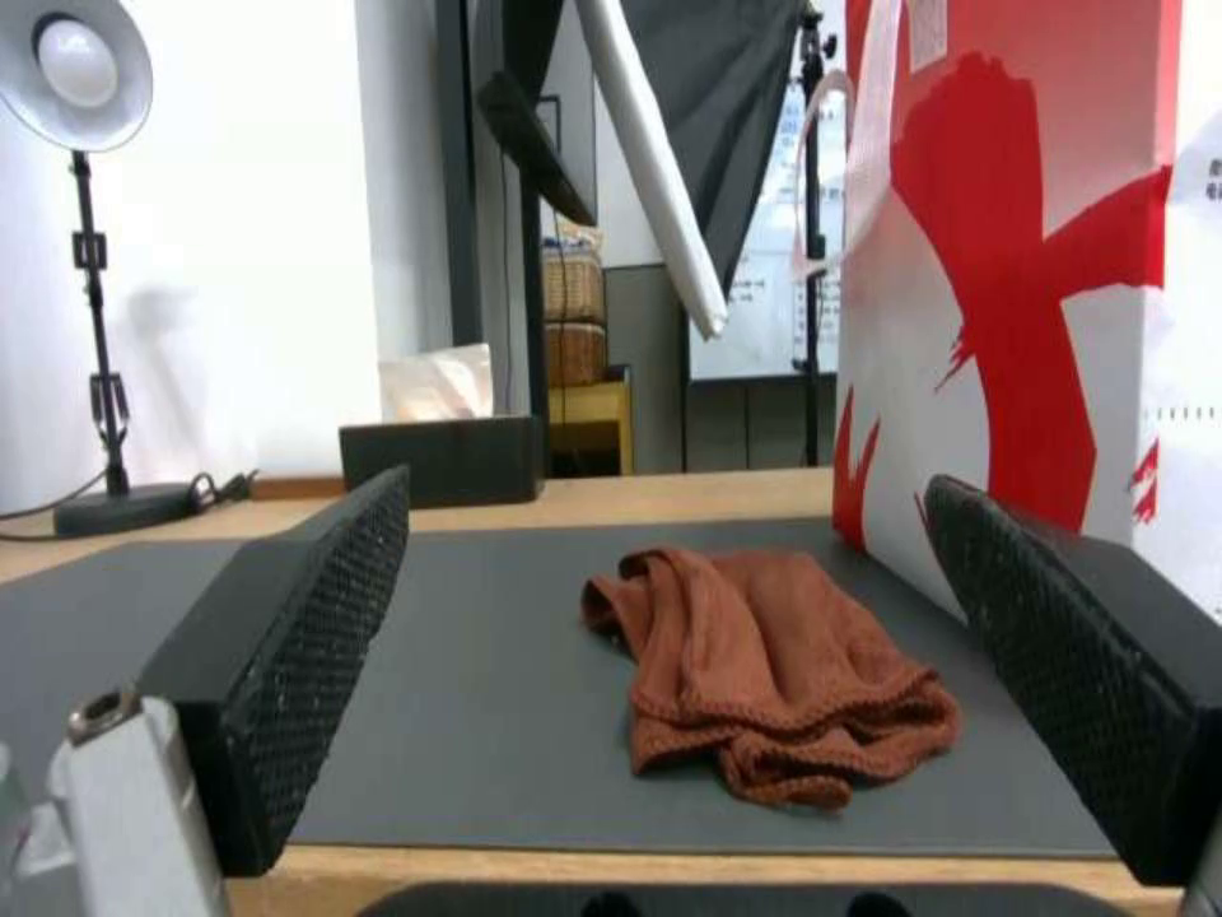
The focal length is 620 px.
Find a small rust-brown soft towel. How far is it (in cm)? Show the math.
Pixel: (765, 670)
Edge pixels: (637, 675), (940, 684)
Size in the image = √((940 − 637)² + (684 − 675)²) = 303 px
True size ≈ 12.0 cm
Depth = focal length × true size / size in the image = 620 × 12.0 / 303 = 24.6 cm
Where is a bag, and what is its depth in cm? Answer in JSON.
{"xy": [1032, 269], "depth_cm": 26.4}
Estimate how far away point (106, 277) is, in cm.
91.9
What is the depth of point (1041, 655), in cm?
9.1
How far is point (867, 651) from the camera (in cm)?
25.0
